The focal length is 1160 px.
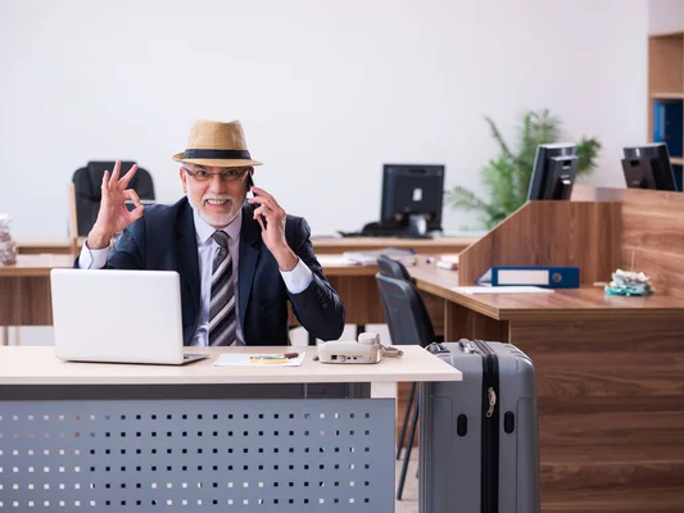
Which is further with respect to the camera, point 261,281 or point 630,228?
point 630,228

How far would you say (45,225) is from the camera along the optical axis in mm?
9190

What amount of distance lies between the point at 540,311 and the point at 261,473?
1550 mm

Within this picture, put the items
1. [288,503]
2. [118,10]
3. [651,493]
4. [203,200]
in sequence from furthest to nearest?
[118,10], [651,493], [203,200], [288,503]

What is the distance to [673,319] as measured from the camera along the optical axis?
4.18m

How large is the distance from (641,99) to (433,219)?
9.75 feet

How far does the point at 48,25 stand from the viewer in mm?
9065

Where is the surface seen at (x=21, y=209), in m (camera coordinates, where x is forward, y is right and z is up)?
(9.14, -2.53, 0.37)

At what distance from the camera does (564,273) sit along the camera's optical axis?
4793mm

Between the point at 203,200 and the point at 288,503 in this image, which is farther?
the point at 203,200

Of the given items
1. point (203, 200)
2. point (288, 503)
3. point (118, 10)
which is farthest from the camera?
point (118, 10)

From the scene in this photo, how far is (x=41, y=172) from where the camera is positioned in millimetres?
9143

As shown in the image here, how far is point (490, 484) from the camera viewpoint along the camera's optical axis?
3023mm

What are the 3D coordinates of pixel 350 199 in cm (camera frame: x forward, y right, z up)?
(948, 7, 46)

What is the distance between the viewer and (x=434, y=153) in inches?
376

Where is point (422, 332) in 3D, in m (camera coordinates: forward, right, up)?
(4.41, 0.31, -0.29)

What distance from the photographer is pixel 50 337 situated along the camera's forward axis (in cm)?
854

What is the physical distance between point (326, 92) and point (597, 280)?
4.78 m

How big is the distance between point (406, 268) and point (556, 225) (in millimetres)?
786

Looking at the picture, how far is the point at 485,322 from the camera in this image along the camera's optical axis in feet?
15.9

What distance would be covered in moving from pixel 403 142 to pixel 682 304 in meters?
5.46

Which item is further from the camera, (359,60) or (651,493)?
(359,60)

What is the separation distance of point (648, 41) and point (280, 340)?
639 cm
